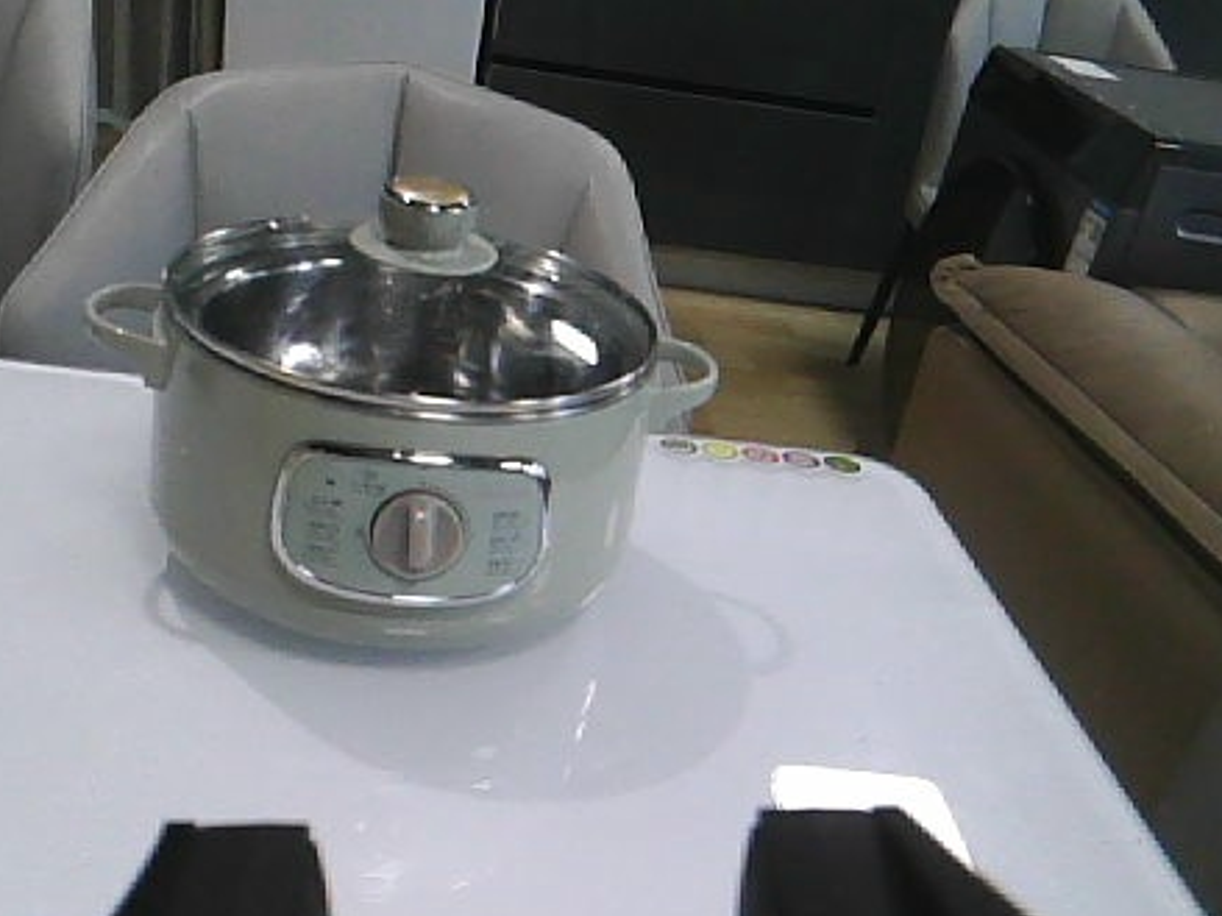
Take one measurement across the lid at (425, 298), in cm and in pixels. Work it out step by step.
True size ≈ 22.8 cm
Edge pixels: (202, 239), (649, 358)
Apparent size = √((649 - 202)² + (358 - 239)²) = 463 px
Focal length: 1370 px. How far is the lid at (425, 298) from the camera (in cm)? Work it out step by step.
Distance = focal length × true size / apparent size = 1370 × 22.8 / 463 = 67.5 cm
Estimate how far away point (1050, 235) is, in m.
1.904
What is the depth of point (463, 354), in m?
0.626
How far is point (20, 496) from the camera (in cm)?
72.9
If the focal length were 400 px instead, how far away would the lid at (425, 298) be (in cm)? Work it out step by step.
Distance = focal length × true size / apparent size = 400 × 22.8 / 463 = 19.7 cm
